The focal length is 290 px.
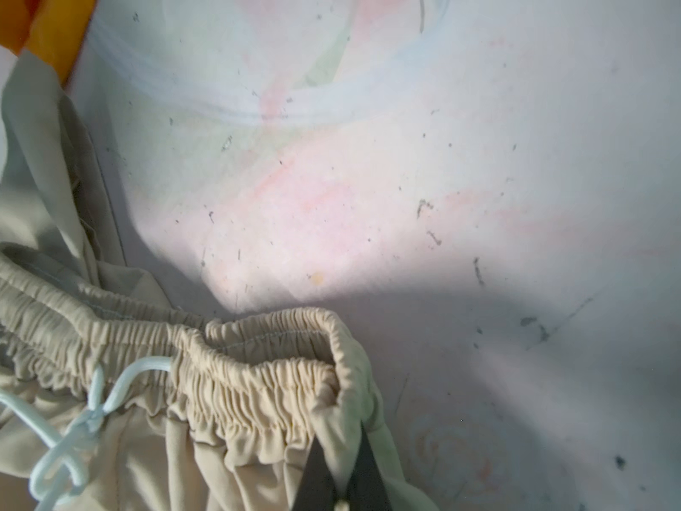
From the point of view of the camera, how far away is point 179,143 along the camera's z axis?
167 millimetres

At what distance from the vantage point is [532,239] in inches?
4.00

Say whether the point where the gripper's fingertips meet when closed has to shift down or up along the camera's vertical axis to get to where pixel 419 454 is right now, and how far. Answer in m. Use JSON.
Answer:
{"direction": "down", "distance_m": 0.022}

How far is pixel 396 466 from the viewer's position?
10.8 centimetres

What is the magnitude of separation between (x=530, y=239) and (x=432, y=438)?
0.263ft

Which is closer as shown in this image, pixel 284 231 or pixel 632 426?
pixel 632 426

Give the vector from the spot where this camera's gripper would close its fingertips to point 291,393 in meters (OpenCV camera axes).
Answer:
(-0.017, -0.003, 0.019)

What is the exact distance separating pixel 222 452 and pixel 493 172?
155mm

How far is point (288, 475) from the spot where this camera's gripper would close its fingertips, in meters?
0.042

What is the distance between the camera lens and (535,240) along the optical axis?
0.332 feet

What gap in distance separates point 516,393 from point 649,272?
5.4 cm

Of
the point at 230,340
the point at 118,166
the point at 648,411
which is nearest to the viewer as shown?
the point at 648,411

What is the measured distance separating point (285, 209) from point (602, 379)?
134 mm

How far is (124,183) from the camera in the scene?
186mm

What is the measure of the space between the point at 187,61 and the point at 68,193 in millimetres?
100

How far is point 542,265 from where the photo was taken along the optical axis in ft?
0.329

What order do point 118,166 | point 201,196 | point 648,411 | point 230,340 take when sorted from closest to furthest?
point 648,411 < point 230,340 < point 201,196 < point 118,166

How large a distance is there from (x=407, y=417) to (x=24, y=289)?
19.5 centimetres

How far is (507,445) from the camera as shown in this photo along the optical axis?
10.4 centimetres

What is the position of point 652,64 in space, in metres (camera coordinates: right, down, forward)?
(0.094, -0.054, 0.091)

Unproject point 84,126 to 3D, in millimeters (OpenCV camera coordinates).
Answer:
(-178, -84, 200)

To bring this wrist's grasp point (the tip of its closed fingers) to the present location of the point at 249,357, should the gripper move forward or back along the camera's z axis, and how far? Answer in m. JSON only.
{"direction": "forward", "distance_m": 0.034}

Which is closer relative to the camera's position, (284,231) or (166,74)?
(284,231)

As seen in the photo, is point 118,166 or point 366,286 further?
point 118,166

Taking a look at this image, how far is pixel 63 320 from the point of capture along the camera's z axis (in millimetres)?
139

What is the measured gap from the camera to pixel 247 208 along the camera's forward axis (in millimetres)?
148

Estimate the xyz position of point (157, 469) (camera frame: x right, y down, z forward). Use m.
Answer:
(-0.088, 0.096, 0.133)
